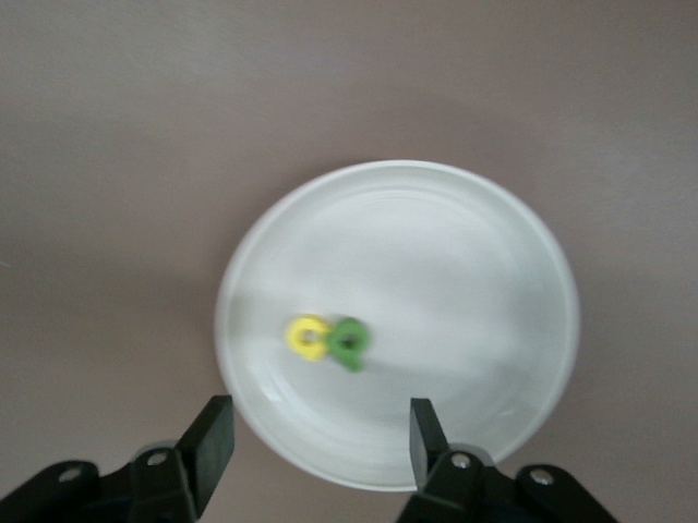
Pick the farther one: pixel (576, 436) or pixel (3, 159).
pixel (576, 436)

Pick the farther one: pixel (518, 350) or pixel (437, 482).
pixel (518, 350)

Let me know the depth of pixel (610, 300).
~0.257 metres

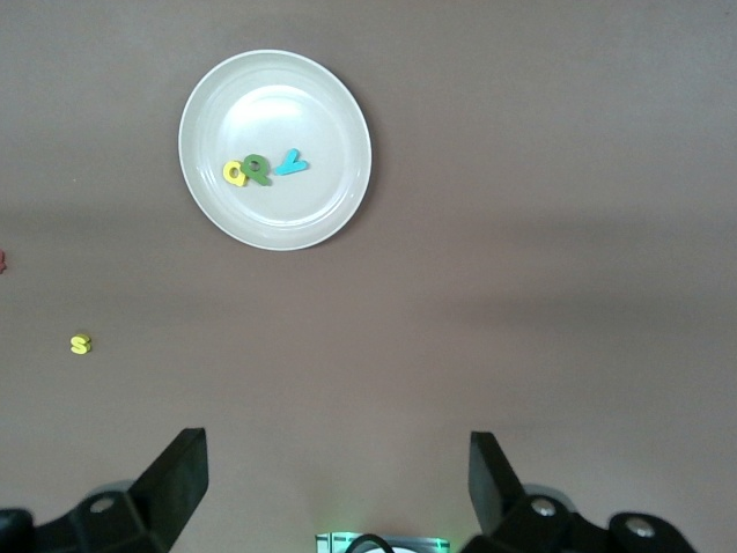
Pick the farther one: pixel (322, 284) or pixel (46, 461).
pixel (46, 461)

Let me know the depth of pixel (601, 405).
~0.554 metres

